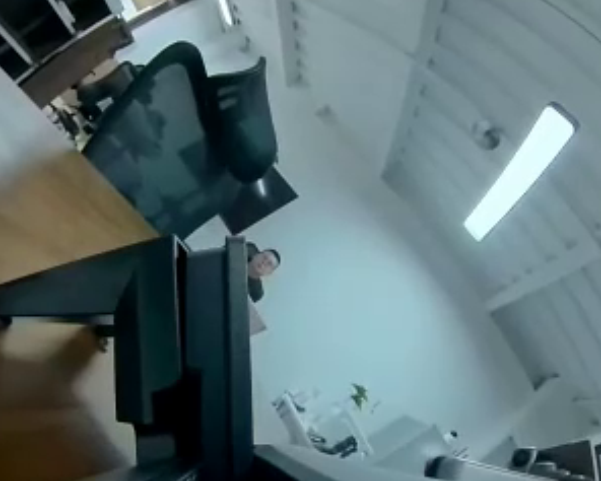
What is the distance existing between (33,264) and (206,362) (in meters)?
0.144

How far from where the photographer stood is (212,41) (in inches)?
144.59

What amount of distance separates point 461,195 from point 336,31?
1.764m

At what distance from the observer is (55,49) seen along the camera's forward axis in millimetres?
1153

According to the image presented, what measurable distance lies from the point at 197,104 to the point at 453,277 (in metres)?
2.752

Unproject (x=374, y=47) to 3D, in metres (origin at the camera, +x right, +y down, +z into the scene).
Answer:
(0.655, -1.551, 2.401)

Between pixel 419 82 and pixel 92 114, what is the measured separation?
271.5 cm

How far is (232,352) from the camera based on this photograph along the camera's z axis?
0.075m

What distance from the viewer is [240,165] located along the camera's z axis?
2.524 ft

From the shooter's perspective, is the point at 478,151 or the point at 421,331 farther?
the point at 421,331

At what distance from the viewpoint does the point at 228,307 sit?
79 mm

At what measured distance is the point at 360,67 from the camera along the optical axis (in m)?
2.666

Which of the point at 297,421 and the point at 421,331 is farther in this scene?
the point at 421,331

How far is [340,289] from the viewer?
2557mm

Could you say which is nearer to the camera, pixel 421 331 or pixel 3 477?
pixel 3 477

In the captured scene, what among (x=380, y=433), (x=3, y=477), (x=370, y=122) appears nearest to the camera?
(x=3, y=477)

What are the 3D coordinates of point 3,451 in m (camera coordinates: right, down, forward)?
(-0.094, 0.069, 0.055)

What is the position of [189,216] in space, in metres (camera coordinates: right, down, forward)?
(-0.288, -0.070, 0.777)

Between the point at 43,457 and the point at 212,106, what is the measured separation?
0.647 m

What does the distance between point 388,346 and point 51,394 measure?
257.9 cm

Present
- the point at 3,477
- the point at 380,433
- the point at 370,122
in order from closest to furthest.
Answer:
1. the point at 3,477
2. the point at 380,433
3. the point at 370,122

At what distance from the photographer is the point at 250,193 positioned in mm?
2592

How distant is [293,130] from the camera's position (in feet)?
10.524
